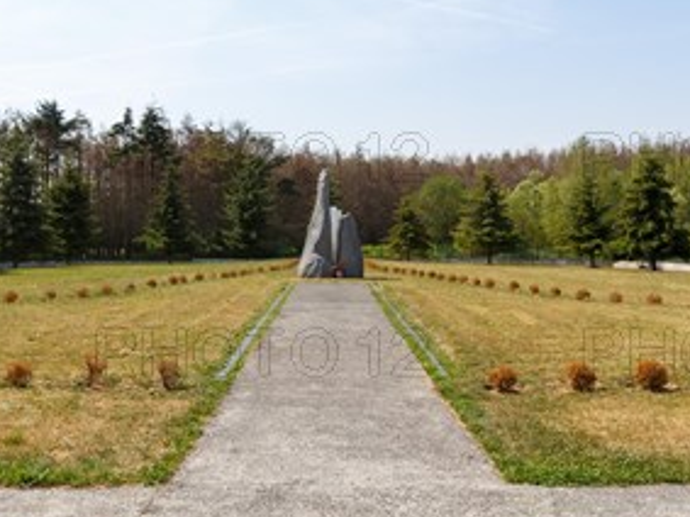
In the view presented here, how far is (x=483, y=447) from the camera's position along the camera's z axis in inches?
337

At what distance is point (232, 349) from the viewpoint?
1532 centimetres

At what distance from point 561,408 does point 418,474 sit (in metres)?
4.00

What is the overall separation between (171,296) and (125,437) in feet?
68.2

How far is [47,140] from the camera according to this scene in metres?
71.9

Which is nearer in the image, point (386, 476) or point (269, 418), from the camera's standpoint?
point (386, 476)

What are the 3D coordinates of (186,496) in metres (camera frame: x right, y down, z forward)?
(-1.51, 2.25, 6.86)

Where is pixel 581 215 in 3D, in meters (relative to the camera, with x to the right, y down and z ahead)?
(21.61, -3.97, 65.37)

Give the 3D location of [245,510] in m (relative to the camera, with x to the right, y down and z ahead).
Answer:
(-0.91, 2.27, 6.51)

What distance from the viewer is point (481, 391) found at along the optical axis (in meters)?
11.7

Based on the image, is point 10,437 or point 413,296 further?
point 413,296

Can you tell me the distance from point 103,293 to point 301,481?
24.3 meters

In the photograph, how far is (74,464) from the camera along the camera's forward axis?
25.3 ft

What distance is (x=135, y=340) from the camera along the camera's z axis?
16.8 m

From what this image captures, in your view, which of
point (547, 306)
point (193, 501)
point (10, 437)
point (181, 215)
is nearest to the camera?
point (193, 501)

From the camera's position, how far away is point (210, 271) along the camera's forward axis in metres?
46.6

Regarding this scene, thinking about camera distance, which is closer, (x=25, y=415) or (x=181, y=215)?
(x=25, y=415)

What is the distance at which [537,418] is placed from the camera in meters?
10.1

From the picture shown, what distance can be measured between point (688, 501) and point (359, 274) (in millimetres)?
32441

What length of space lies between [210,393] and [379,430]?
3135 mm

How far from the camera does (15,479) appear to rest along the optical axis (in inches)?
284

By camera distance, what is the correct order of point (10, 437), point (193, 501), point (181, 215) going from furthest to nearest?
point (181, 215) → point (10, 437) → point (193, 501)

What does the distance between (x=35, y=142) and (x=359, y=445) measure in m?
70.7
